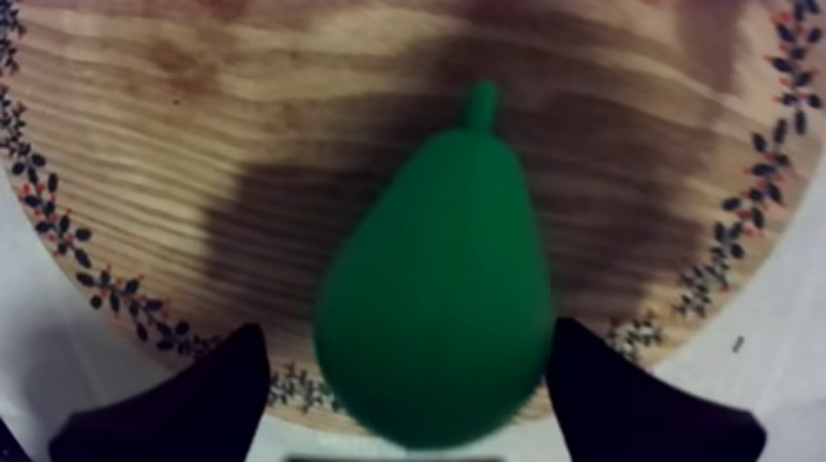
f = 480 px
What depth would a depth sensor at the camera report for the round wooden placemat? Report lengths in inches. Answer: 5.3 in.
